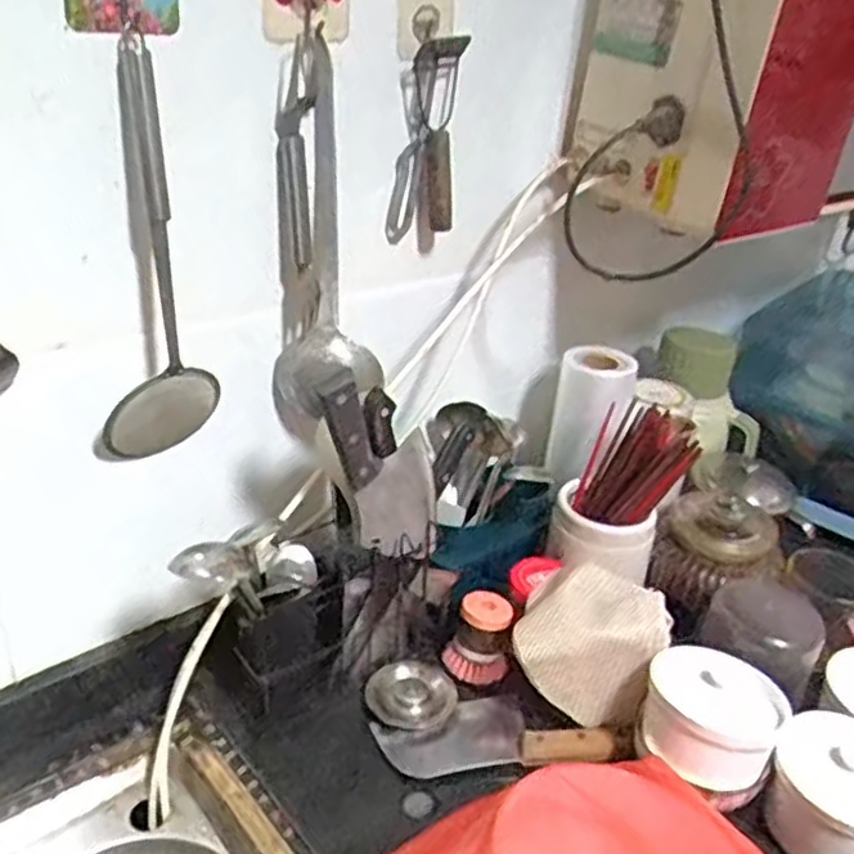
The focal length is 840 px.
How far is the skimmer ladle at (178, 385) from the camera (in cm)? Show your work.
Opposite edges: (140, 34), (116, 461)
Real span ≈ 30.5 cm
Apparent span = √((140 - 116)² + (461 - 34)²) = 428 px
Depth = focal length · real span / apparent span = 840 · 30.5 / 428 = 59.9 cm
